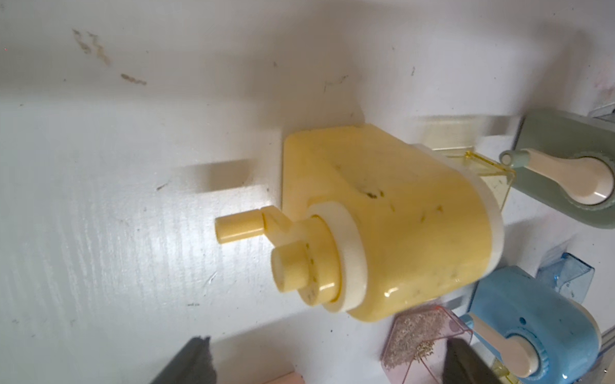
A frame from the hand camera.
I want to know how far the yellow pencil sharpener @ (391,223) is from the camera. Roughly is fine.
roughly 11 cm
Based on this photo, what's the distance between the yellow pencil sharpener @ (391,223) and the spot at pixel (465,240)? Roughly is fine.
roughly 3 cm
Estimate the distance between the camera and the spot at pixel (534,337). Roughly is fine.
roughly 26 cm
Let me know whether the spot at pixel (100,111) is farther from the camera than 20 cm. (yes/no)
no
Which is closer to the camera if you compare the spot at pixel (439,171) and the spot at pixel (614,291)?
the spot at pixel (439,171)
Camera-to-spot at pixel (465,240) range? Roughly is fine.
roughly 12 cm
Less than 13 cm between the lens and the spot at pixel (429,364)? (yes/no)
no
